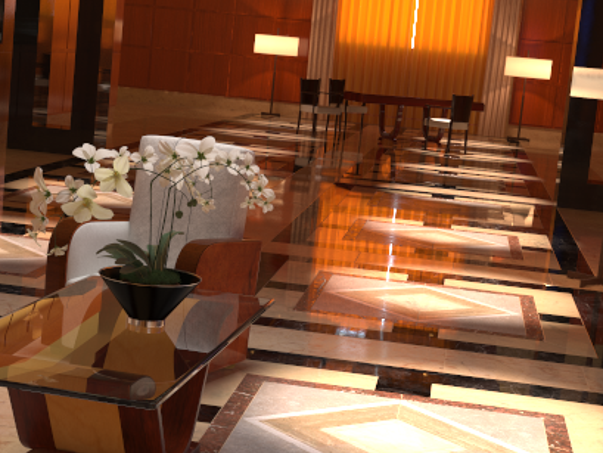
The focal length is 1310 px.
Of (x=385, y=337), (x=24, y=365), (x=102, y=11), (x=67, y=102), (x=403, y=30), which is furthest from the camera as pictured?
(x=403, y=30)

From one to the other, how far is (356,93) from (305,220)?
9.57 metres

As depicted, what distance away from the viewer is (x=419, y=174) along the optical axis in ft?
51.5

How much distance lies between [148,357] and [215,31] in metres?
22.0

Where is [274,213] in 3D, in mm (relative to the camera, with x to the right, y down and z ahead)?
(-225, -111, 10981)

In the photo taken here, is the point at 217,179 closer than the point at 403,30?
Yes

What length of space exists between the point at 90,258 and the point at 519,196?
363 inches

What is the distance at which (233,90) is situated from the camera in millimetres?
25484

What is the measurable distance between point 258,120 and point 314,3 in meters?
3.06

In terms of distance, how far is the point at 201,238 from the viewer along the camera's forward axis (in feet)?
18.6

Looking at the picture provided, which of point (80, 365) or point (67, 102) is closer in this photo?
point (80, 365)

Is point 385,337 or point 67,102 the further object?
point 67,102

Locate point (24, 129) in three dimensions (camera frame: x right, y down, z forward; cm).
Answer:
(-303, -106, 1413)

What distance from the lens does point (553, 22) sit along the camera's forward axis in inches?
967

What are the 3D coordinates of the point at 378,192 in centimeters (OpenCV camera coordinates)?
(77, -34, 1333)

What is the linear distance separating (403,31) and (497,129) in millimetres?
2557

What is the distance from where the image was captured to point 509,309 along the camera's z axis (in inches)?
305

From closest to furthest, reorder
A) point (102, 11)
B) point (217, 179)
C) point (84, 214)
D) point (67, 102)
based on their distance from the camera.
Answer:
point (84, 214)
point (217, 179)
point (102, 11)
point (67, 102)

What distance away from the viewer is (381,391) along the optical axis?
559 cm

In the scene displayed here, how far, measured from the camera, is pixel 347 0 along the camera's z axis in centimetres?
2487

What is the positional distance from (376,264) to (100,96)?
6157mm

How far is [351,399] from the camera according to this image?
5418 millimetres

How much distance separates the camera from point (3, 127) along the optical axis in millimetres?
14661
